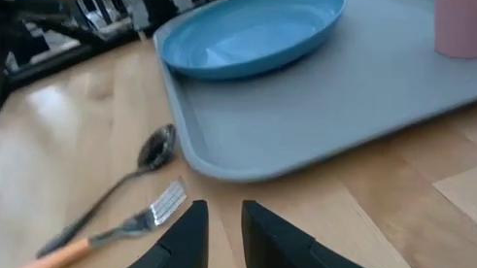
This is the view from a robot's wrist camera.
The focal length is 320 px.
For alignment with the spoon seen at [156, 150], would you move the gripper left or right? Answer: left
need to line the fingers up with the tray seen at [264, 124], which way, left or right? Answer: right
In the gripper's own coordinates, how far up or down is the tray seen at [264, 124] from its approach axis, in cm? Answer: down by 2.1 cm
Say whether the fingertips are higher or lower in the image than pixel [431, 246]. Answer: higher
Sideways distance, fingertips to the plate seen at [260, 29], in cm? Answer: right by 7.9 cm
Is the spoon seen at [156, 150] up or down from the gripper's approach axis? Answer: down
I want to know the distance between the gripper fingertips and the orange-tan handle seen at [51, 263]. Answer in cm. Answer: 20.8 cm
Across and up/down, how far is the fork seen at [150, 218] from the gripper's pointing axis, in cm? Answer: left by 5.3 cm, down by 8.5 cm
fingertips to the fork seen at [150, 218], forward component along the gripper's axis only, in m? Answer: 0.139 m
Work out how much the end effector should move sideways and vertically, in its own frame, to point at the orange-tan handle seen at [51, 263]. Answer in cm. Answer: left by 13.2 cm, down by 11.3 cm
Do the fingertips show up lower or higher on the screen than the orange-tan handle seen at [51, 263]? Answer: higher
